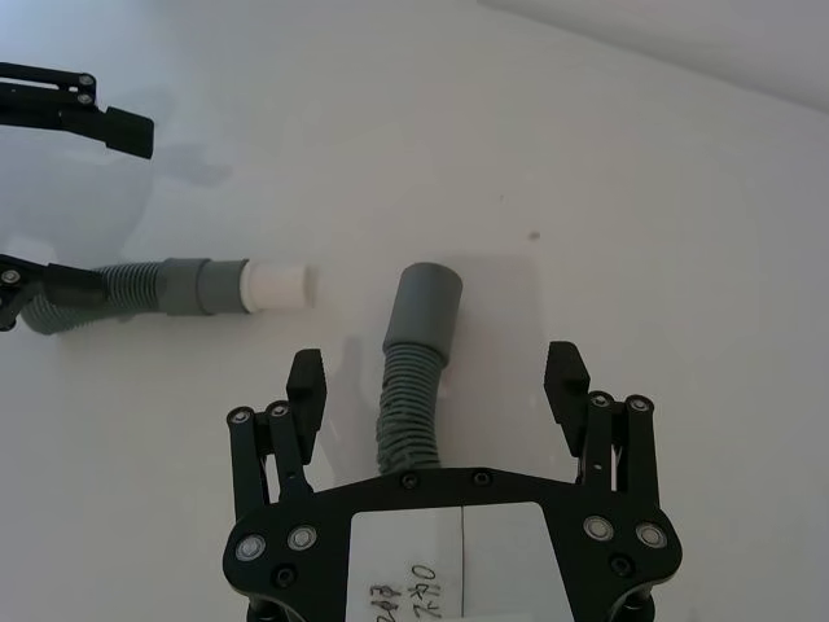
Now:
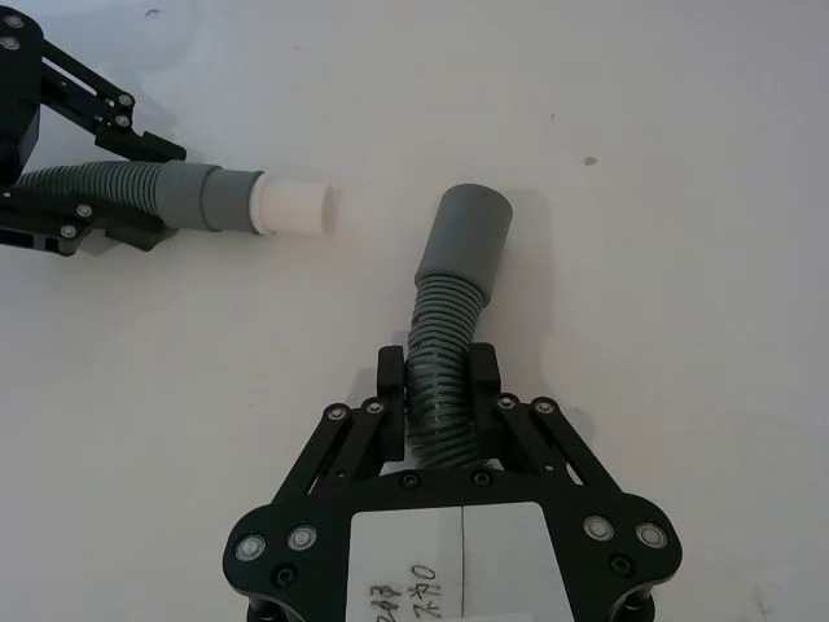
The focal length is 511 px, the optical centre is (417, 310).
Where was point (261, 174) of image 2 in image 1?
[247, 261]
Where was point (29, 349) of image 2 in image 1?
[39, 427]
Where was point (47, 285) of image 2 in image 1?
[56, 368]
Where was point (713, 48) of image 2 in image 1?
[632, 135]
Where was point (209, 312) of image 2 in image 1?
[204, 385]
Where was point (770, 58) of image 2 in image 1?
[679, 142]
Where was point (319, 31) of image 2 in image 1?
[297, 133]
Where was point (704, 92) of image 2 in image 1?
[627, 172]
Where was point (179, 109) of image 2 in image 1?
[175, 205]
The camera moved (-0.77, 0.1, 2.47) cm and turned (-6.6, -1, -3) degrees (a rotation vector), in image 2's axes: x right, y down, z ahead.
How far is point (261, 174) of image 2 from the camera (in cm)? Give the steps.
In image 1: (247, 261)
Lens distortion: small
Corrected for the turn = (247, 261) rotated by (6.6, 1, 3) degrees = (258, 192)
Parallax in y = 192 - 174 = 18 px
Pixels from centre = 192 - 310 = -118 px
Depth = (focal length × move down - pixels from centre × move ahead) / parallax = (511 × 0.1 - (-118) × 2.47) / 18 = (51.1 - (-291.46)) / 18 = 342.56 / 18 = 19.0 cm
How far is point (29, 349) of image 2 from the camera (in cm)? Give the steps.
In image 1: (39, 427)
Lens distortion: small
Corrected for the turn = (39, 427) rotated by (6.6, 1, 3) degrees = (55, 346)
Parallax in x = 55 - 29 = 26 px
Pixels from centre = 55 - 417 = -362 px
Depth = (focal length × move right - pixels from centre × move ahead) / parallax = (511 × (-0.77) - (-362) × 2.47) / 26 = (-393.47 - (-894.14)) / 26 = 500.67 / 26 = 19.3 cm
